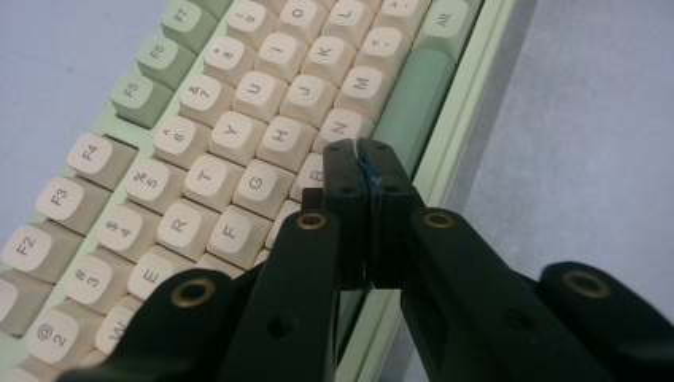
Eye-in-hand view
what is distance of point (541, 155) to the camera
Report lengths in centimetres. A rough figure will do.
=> 13
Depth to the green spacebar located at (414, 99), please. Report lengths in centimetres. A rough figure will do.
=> 12
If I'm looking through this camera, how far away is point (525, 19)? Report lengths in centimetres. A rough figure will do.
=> 15
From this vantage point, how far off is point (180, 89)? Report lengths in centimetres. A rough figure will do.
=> 14
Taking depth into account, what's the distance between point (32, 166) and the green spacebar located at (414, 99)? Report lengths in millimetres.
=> 202
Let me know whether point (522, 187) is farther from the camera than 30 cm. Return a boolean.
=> False
